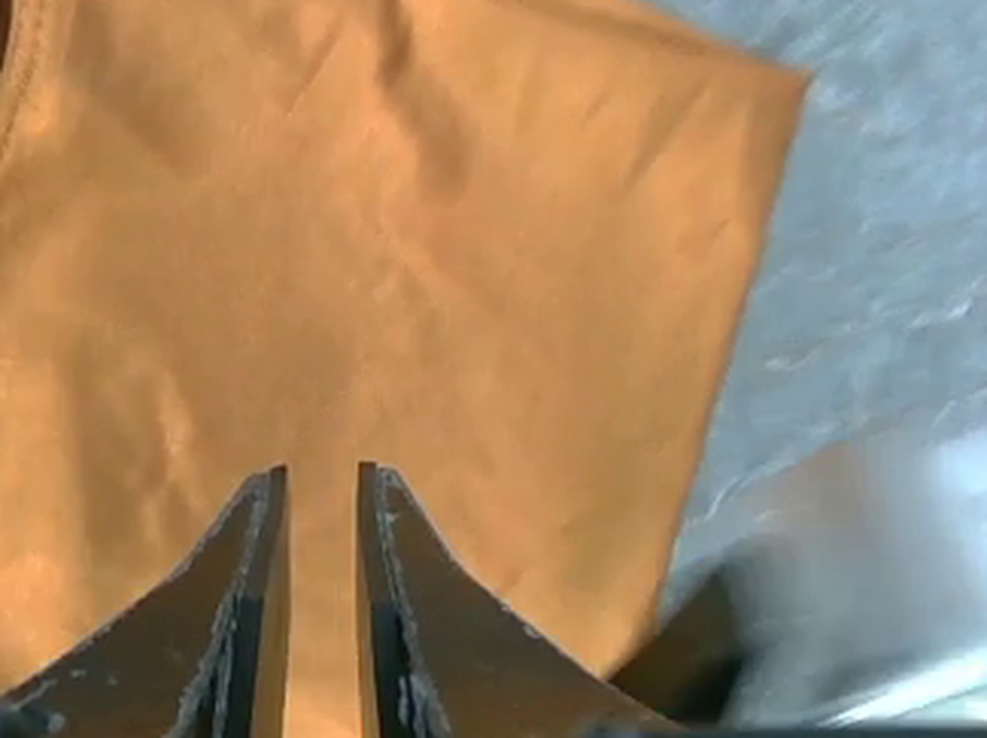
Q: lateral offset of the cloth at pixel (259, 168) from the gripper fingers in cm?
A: left 1.5 cm
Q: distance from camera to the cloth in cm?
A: approximately 28.0 cm
